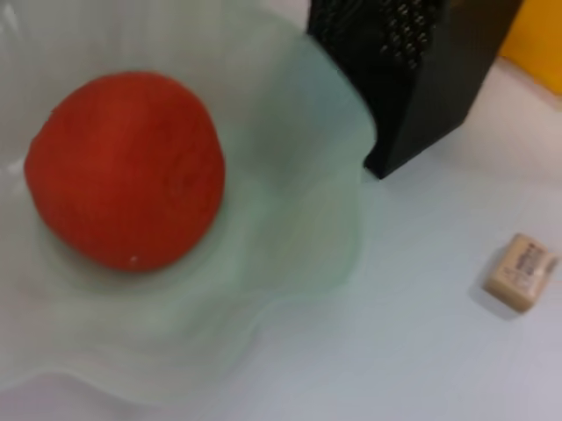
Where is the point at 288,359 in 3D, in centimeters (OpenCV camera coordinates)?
(0.6, 6.8, 24.7)

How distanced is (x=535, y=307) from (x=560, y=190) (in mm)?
77

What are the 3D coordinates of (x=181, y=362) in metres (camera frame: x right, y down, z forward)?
(-0.040, 0.064, 0.230)

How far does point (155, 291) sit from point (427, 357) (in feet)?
0.434

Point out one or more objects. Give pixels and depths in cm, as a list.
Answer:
- eraser (520, 273): 26.7 cm
- fruit plate (299, 254): 24.9 cm
- pen holder (413, 71): 23.8 cm

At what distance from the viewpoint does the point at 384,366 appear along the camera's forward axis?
247mm

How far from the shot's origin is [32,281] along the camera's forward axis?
10.27 inches

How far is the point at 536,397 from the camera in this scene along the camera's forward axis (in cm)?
24.2

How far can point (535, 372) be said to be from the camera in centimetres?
24.9

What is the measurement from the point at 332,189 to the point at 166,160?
7.9cm

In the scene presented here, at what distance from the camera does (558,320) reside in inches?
10.38

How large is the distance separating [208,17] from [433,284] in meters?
0.181

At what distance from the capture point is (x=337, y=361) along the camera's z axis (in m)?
0.247

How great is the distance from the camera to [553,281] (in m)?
0.275

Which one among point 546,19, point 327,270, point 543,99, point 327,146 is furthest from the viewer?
point 543,99

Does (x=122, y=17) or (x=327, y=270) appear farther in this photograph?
(x=122, y=17)

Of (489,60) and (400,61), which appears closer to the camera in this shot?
(400,61)

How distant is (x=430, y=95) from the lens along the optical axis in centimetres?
26.2
